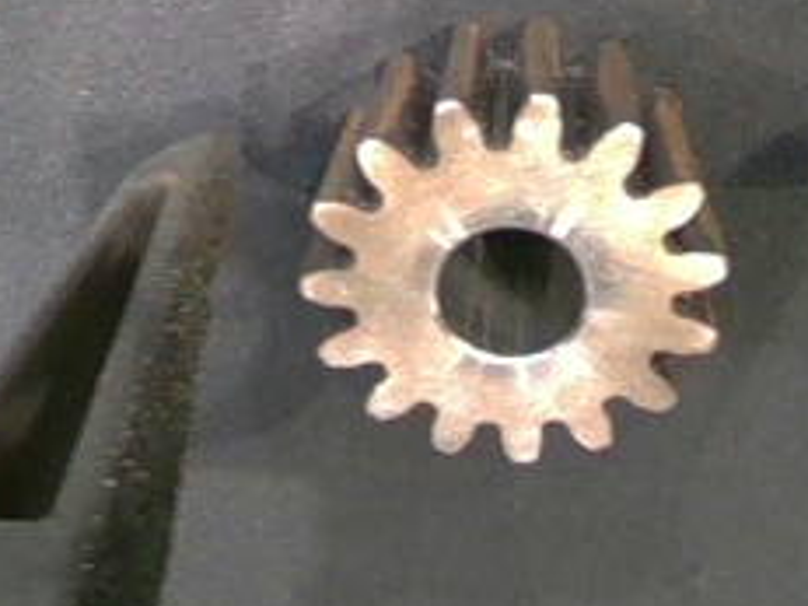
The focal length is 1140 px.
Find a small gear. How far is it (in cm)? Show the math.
Location: (578, 274)
Opposite edges: (312, 208), (724, 270)
Size in the image = sqrt((724 - 312)^2 + (270 - 208)^2) = 417 px
Real size: about 3.8 cm
Distance from the camera = focal length * real size / size in the image = 1140 * 3.8 / 417 = 10.4 cm
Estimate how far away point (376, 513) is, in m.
0.158
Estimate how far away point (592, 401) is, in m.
0.111
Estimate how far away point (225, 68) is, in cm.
13.0
